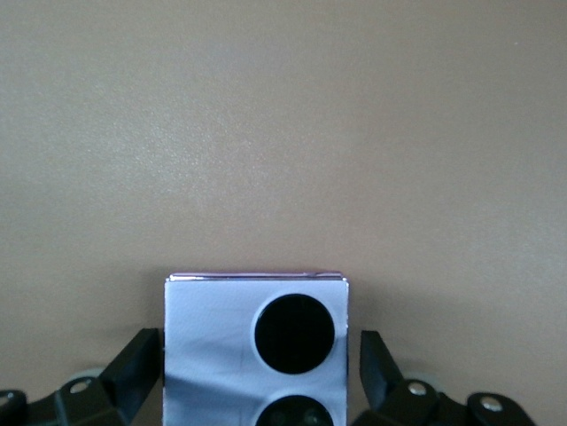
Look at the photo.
The range from the camera to the squarish lilac-white phone at [213, 336] is 13.4 cm.
Between point [268, 393] and point [424, 127], the more distant from the lens is point [424, 127].
The distance between the lens and point [273, 213] is 15.7 cm.
Point [239, 147] appears at a camera distance of 15.7 cm.
Measured point to point, the squarish lilac-white phone at [213, 336] and point [273, 213] are 5.8 cm apart.
The z-distance from the camera to point [19, 43] is 15.1 cm.
The distance between the lens and point [311, 211] is 15.9 cm.
